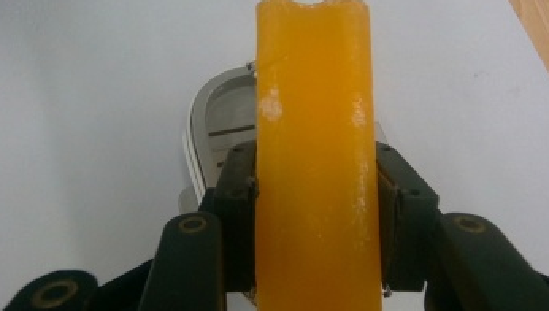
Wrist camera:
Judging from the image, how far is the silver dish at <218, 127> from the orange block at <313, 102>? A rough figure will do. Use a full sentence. The silver dish at <218, 127> and the orange block at <313, 102> sit about 0.10 meters from each other.
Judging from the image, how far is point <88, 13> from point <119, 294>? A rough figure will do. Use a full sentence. Point <88, 13> and point <119, 294> sit about 0.23 meters from each other.
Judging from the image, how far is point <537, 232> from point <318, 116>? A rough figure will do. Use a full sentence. Point <537, 232> and point <318, 116> sit about 0.21 meters from each other.
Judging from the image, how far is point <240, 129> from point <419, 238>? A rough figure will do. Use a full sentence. Point <240, 129> and point <419, 238> sit about 0.11 meters from each other.
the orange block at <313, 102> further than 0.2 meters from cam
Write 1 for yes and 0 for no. 0
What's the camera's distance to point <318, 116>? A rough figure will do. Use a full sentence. In this image, the depth of point <318, 116> is roughly 0.08 meters.
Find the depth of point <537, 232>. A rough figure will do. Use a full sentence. By my estimate, point <537, 232> is 0.21 meters from the camera.
